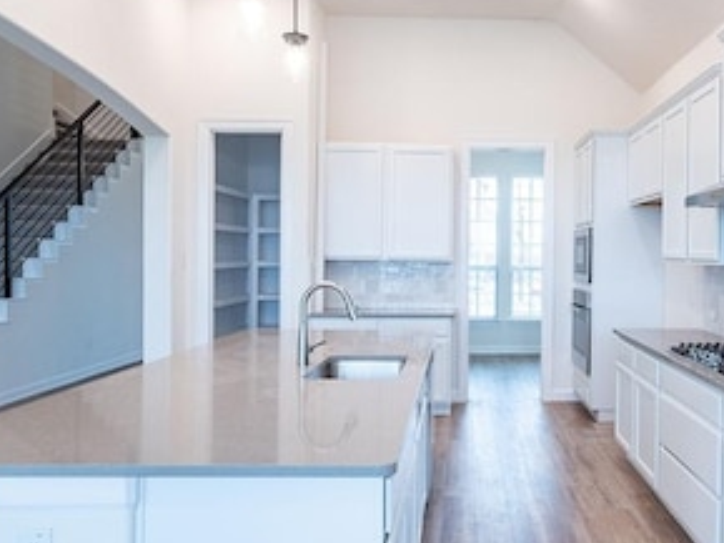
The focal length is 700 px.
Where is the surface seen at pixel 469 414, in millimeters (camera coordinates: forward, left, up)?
(6119, -973, -1250)

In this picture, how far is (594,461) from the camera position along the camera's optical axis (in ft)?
15.0

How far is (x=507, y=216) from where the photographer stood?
9717 mm

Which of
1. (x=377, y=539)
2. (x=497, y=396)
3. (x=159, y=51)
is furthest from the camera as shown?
(x=497, y=396)

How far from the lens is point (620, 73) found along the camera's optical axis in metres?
6.40

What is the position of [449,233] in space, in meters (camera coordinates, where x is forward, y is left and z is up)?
(6.33, -0.82, 0.34)

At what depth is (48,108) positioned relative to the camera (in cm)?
892

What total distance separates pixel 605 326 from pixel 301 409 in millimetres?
3974

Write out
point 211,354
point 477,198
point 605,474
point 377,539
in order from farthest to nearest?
point 477,198, point 605,474, point 211,354, point 377,539

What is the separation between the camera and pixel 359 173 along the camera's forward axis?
642 cm

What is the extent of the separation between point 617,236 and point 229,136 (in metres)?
3.80

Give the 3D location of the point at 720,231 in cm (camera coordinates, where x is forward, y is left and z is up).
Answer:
(352, -194, 22)

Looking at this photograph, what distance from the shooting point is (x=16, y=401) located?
676cm

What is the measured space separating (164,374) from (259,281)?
4810 mm

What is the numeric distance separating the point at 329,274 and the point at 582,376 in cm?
252

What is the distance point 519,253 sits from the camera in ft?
32.0

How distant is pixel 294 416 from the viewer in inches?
85.4

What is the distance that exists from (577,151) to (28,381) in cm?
532

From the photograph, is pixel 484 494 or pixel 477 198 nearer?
pixel 484 494

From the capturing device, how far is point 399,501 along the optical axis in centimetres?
210

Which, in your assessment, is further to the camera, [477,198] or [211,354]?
[477,198]

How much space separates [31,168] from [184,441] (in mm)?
6789
